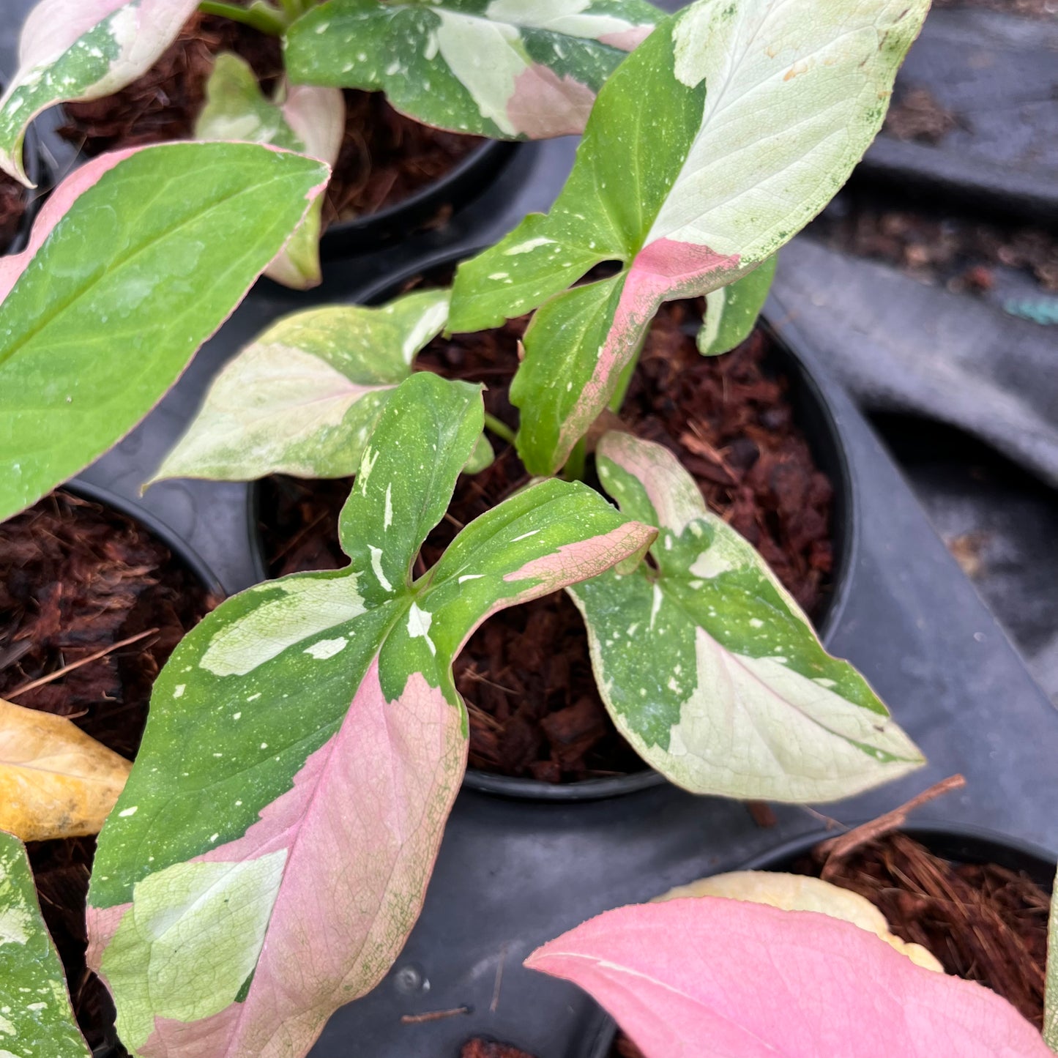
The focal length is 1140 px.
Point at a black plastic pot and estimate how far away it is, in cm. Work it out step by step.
Location: (823, 456)
Edges: (264, 575), (840, 452)
Apparent span = sqrt((840 - 264)^2 + (575 - 452)^2) = 589 px
Physical span: about 13.3 cm
Depth = focal length * physical span / apparent span = 1140 * 13.3 / 589 = 25.7 cm
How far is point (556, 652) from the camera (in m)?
0.250
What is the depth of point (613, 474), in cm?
23.3
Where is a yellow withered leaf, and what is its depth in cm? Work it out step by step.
Location: (803, 900)
Edges: (670, 889), (943, 968)
Apparent span = sqrt((943 - 670)^2 + (968 - 889)^2) = 284 px
Physical span: about 5.3 cm
Depth = focal length * physical span / apparent span = 1140 * 5.3 / 284 = 21.3 cm
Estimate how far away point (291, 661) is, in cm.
18.2
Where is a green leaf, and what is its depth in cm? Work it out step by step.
Location: (724, 655)
Edges: (597, 455), (835, 798)
Apparent span = sqrt((835 - 597)^2 + (798 - 455)^2) = 417 px
Physical span: about 7.9 cm
Depth = focal length * physical span / apparent span = 1140 * 7.9 / 417 = 21.6 cm
